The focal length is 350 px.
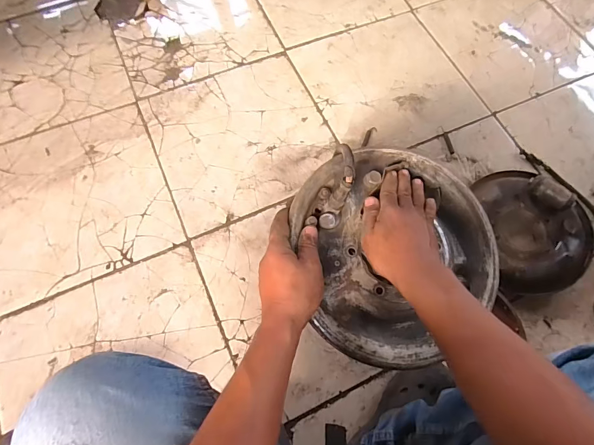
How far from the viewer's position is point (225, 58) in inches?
36.77

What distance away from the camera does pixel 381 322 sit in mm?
434

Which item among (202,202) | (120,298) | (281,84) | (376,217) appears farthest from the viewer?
(281,84)

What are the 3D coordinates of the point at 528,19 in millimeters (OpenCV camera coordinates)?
(670, -587, 994)

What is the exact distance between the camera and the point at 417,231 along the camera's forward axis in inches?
15.09

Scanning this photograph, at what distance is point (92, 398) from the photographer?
294 millimetres

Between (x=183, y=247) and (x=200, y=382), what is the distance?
1.455ft

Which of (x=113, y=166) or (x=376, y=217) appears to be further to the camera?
(x=113, y=166)

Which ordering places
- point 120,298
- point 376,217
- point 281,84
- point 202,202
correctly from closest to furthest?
point 376,217 → point 120,298 → point 202,202 → point 281,84

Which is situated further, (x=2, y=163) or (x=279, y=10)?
(x=279, y=10)

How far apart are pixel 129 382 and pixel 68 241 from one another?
57.5 centimetres

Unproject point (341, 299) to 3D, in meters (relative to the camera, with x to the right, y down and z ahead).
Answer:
(0.053, 0.091, 0.416)

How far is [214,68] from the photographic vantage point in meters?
0.926

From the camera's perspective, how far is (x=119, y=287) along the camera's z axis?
73.6 centimetres

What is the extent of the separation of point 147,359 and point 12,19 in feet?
3.532

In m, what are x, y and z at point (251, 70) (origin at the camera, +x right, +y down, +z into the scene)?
(-0.116, -0.398, 0.929)

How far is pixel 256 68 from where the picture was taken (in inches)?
36.66

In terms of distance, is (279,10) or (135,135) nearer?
(135,135)

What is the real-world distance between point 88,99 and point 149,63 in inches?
6.87

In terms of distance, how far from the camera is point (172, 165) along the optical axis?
0.838m

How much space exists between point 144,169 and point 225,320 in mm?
396

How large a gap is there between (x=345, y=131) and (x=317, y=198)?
0.472 m

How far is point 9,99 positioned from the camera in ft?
2.894
